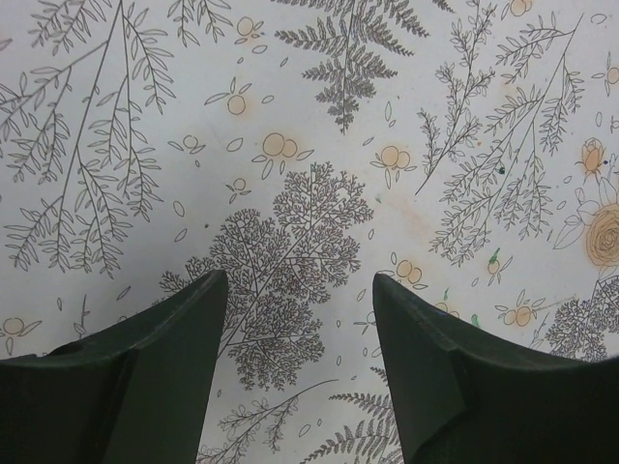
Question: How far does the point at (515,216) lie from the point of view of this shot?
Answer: 0.218 m.

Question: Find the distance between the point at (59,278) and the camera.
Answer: 0.164 m.

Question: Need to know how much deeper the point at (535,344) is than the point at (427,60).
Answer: 0.050 m.

